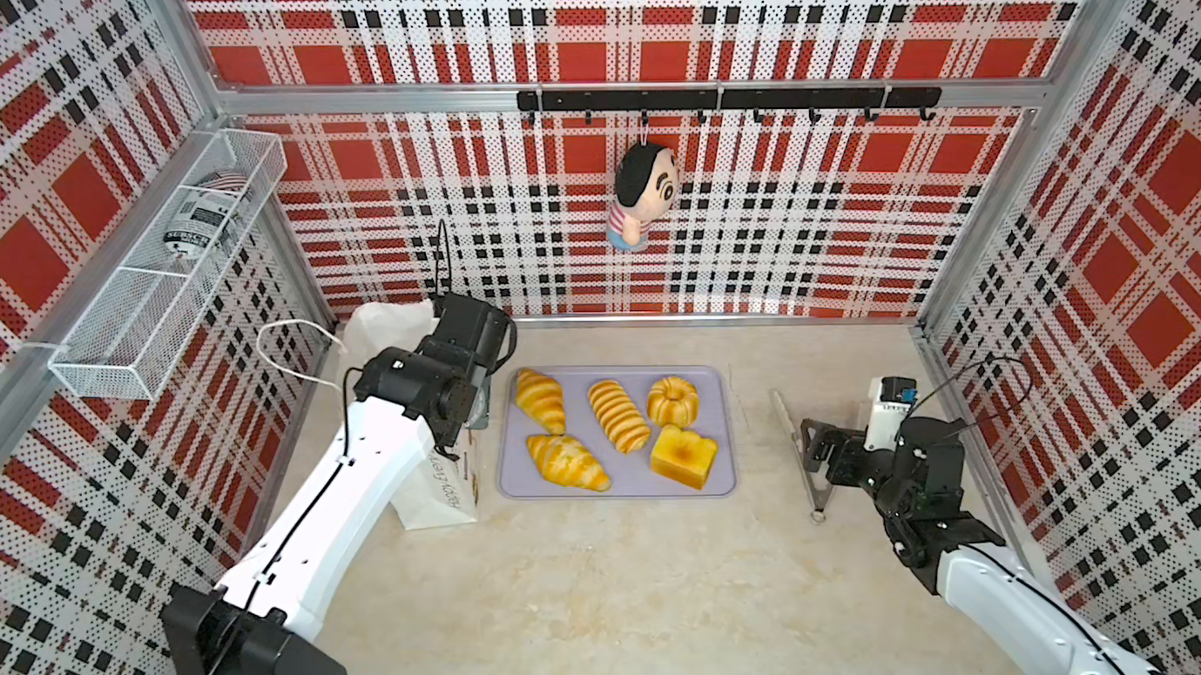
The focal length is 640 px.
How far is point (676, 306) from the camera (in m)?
1.28
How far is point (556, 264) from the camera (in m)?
1.20
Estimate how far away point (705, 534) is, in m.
0.96
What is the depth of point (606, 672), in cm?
83.4
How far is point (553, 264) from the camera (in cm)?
119.9
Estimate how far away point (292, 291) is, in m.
1.16
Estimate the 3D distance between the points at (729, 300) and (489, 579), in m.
0.71
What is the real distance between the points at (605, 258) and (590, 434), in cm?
34.7
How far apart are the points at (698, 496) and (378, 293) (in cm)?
72.4
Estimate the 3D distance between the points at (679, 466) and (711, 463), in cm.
5.0
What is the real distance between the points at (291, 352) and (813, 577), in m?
0.97
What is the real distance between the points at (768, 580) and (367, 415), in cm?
63.7
